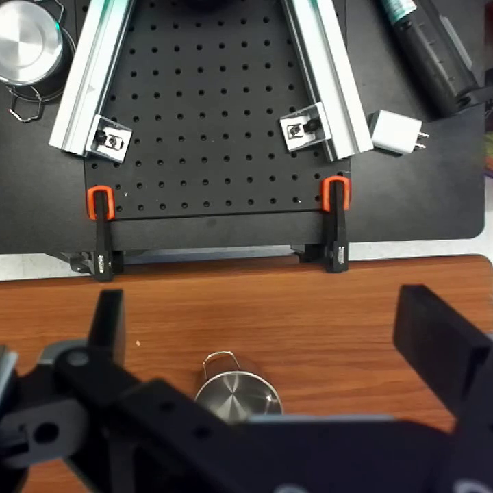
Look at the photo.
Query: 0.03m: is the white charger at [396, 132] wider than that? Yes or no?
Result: yes
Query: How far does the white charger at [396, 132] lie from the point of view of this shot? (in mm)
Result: 564mm
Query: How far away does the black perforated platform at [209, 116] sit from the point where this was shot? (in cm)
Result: 57.9cm
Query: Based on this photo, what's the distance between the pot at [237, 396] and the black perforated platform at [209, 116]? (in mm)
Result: 322mm
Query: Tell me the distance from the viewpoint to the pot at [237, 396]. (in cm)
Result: 57.2cm
